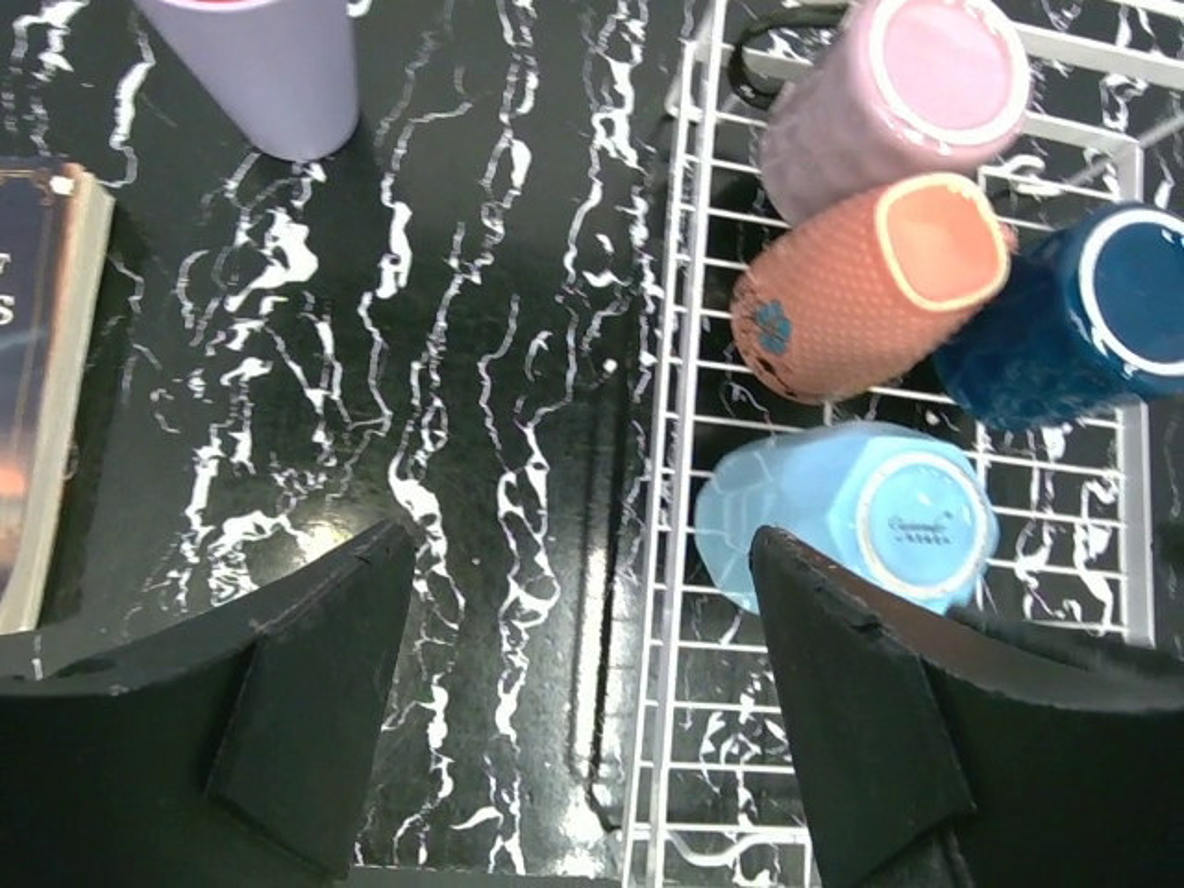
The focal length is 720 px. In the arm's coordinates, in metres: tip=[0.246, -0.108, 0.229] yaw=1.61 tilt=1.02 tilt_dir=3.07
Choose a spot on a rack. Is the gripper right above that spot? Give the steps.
Rack: pixel (713, 814)
Going straight down, the gripper lands at: (517, 549)
Gap right in the picture ≈ 0.102 m
Gap up in the picture ≈ -0.134 m
Picture right, in the arm's axes = (cos(yaw), sin(yaw)) = (cos(1.61), sin(1.61)) = (-0.039, 0.999)
Picture up, in the arm's axes = (-sin(yaw), cos(yaw)) = (-0.999, -0.039)
Move = gap right × picture right + gap up × picture up = 0.102 × (-0.039, 0.999) + (-0.134) × (-0.999, -0.039) = (0.130, 0.107) m
Goal = tip + move = (0.246, -0.108) + (0.130, 0.107) = (0.376, -0.001) m
Distance to move = √(0.130² + 0.107²) = 0.168 m
Lined up (within 0.02 m)? 0.168 ≥ 0.02, so no
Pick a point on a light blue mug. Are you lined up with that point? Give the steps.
Light blue mug: pixel (885, 498)
Going straight down, the gripper lands at: (517, 549)
Gap right in the picture ≈ 0.108 m
Gap up in the picture ≈ 0.016 m
Picture right, in the arm's axes = (cos(yaw), sin(yaw)) = (cos(1.61), sin(1.61)) = (-0.039, 0.999)
Picture up, in the arm's axes = (-sin(yaw), cos(yaw)) = (-0.999, -0.039)
Move = gap right × picture right + gap up × picture up = 0.108 × (-0.039, 0.999) + 0.016 × (-0.999, -0.039) = (-0.020, 0.107) m
Goal = tip + move = (0.246, -0.108) + (-0.020, 0.107) = (0.226, -0.001) m
Distance to move = √((-0.020)² + 0.107²) = 0.109 m
Lined up (within 0.02 m)? 0.109 ≥ 0.02, so no
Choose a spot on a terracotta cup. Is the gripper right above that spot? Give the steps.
Terracotta cup: pixel (864, 287)
Going straight down, the gripper lands at: (517, 549)
Gap right in the picture ≈ 0.114 m
Gap up in the picture ≈ 0.094 m
Picture right, in the arm's axes = (cos(yaw), sin(yaw)) = (cos(1.61), sin(1.61)) = (-0.039, 0.999)
Picture up, in the arm's axes = (-sin(yaw), cos(yaw)) = (-0.999, -0.039)
Move = gap right × picture right + gap up × picture up = 0.114 × (-0.039, 0.999) + 0.094 × (-0.999, -0.039) = (-0.098, 0.110) m
Goal = tip + move = (0.246, -0.108) + (-0.098, 0.110) = (0.148, 0.002) m
Distance to move = √((-0.098)² + 0.110²) = 0.147 m
Lined up (within 0.02 m)? 0.147 ≥ 0.02, so no
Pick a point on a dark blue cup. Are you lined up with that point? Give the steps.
Dark blue cup: pixel (1079, 337)
Going straight down, the gripper lands at: (517, 549)
Gap right in the picture ≈ 0.212 m
Gap up in the picture ≈ 0.084 m
Picture right, in the arm's axes = (cos(yaw), sin(yaw)) = (cos(1.61), sin(1.61)) = (-0.039, 0.999)
Picture up, in the arm's axes = (-sin(yaw), cos(yaw)) = (-0.999, -0.039)
Move = gap right × picture right + gap up × picture up = 0.212 × (-0.039, 0.999) + 0.084 × (-0.999, -0.039) = (-0.092, 0.209) m
Goal = tip + move = (0.246, -0.108) + (-0.092, 0.209) = (0.154, 0.101) m
Distance to move = √((-0.092)² + 0.209²) = 0.228 m
Lined up (within 0.02 m)? 0.228 ≥ 0.02, so no
